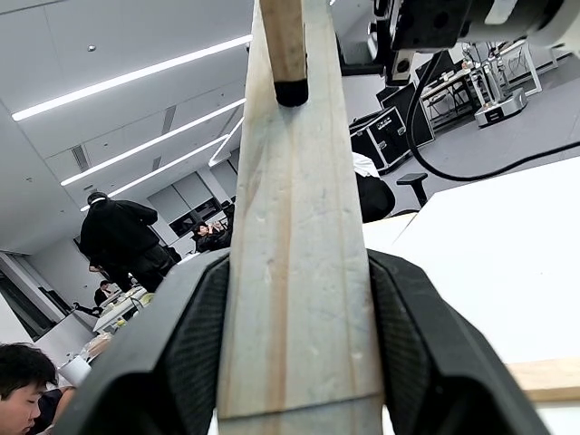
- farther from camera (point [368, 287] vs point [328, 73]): point [328, 73]
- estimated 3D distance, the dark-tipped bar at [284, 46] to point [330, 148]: 1.4in
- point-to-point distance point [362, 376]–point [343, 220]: 1.7in
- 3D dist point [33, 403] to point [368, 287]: 45.5in
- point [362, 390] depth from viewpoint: 2.5in
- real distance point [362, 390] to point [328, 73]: 4.6in
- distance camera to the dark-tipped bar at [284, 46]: 3.5in
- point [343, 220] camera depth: 3.3in
